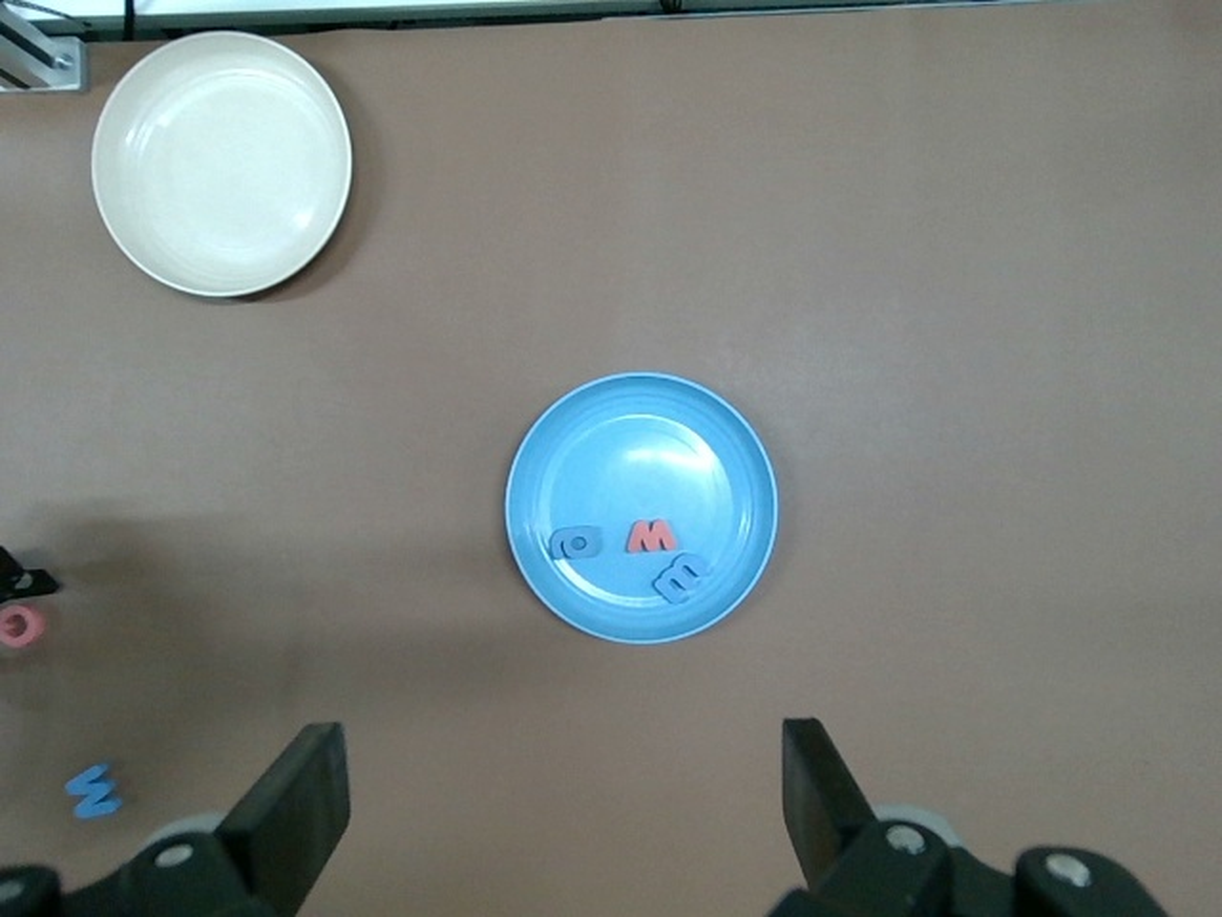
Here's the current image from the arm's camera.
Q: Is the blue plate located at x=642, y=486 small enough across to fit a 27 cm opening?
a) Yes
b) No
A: a)
